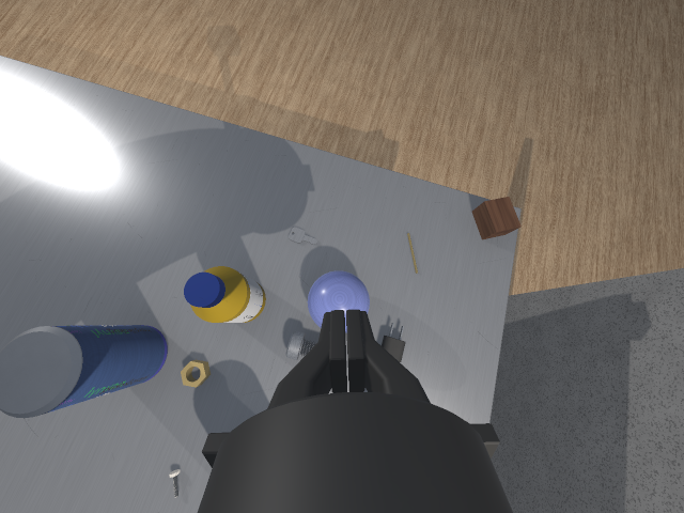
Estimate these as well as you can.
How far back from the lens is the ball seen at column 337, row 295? Looks like 27.6 cm.
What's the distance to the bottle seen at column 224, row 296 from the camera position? The depth is 24.3 cm.
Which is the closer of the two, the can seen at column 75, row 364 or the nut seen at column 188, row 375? The can, it seems.
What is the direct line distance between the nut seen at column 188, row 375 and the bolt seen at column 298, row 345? It comes to 13.5 cm.
